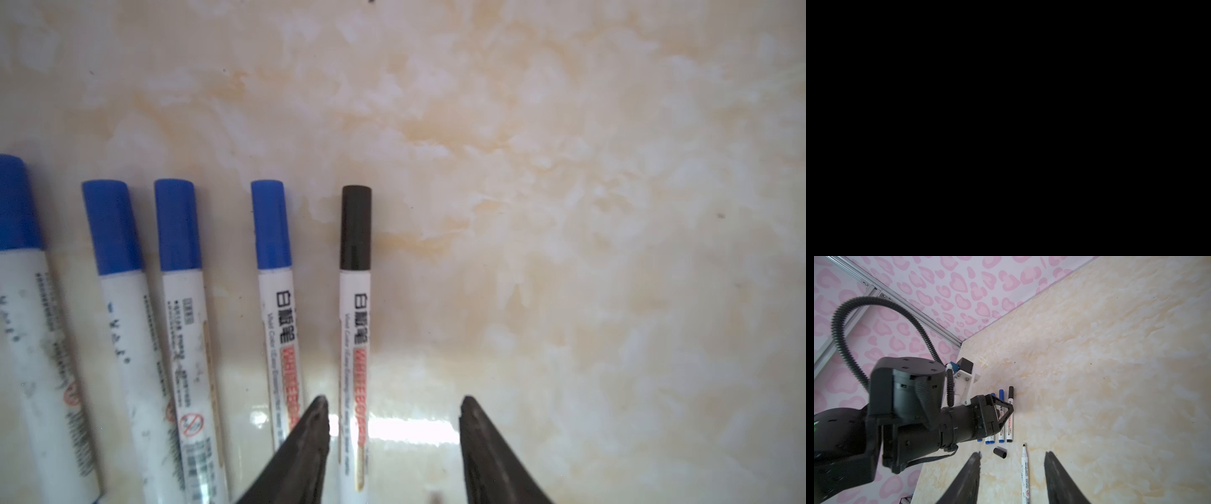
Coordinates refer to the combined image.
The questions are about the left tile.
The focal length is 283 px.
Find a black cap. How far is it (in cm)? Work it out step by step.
Location: (356, 227)
Endpoints: (341, 227), (370, 227)
Size in the image = 370 - 341 = 29 px
True size ≈ 1.3 cm
Depth = focal length · true size / size in the image = 283 · 1.3 / 29 = 12.7 cm
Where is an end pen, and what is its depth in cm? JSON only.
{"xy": [353, 332], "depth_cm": 12.3}
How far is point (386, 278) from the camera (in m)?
0.135
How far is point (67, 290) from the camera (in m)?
0.117
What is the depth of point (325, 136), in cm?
13.0
